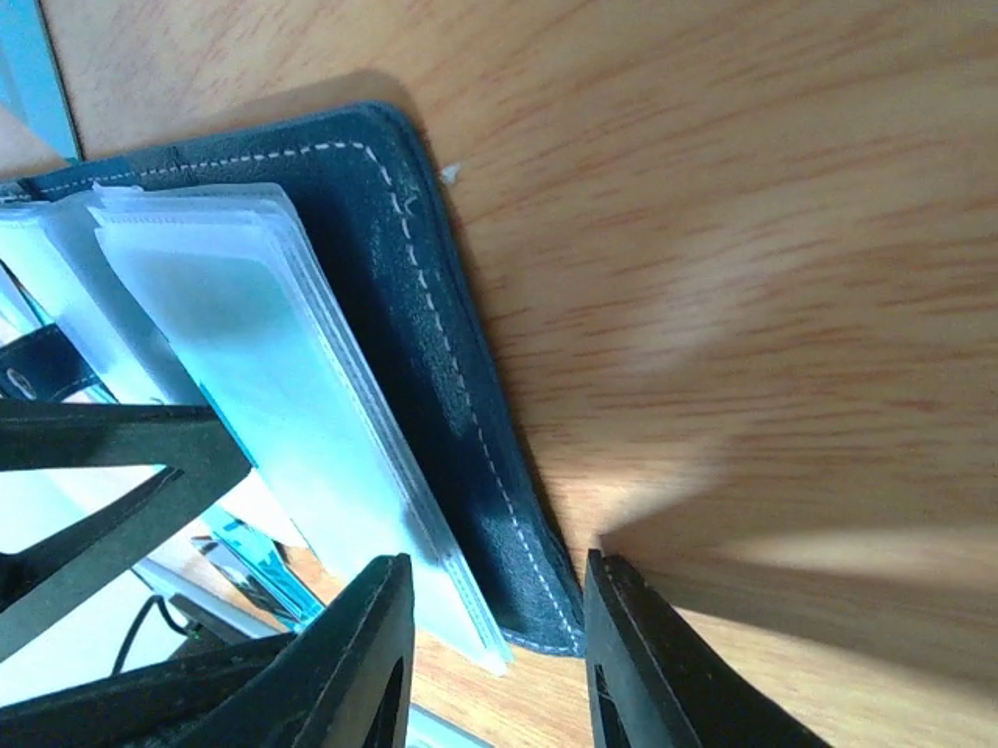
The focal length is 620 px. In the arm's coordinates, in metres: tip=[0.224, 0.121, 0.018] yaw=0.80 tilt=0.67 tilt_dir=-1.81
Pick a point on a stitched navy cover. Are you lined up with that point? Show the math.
Stitched navy cover: at (351, 164)
Spot straight below the gripper: (512, 567)
Offset right in the picture ≈ -0.022 m
Offset up in the picture ≈ 0.062 m
Picture right, in the arm's axes = (cos(yaw), sin(yaw)) = (cos(0.80), sin(0.80)) = (0.697, 0.717)
Picture up, in the arm's axes = (-sin(yaw), cos(yaw)) = (-0.717, 0.697)
Move = offset right · picture right + offset up · picture up = -0.022 · (0.697, 0.717) + 0.062 · (-0.717, 0.697) = (-0.060, 0.027) m
Goal = tip + move = (0.224, 0.121) + (-0.060, 0.027) = (0.164, 0.148) m
Length of the move = √((-0.060)² + 0.027²) = 0.066 m
Lined up (within 0.02 m)? 0.066 ≥ 0.02, so no
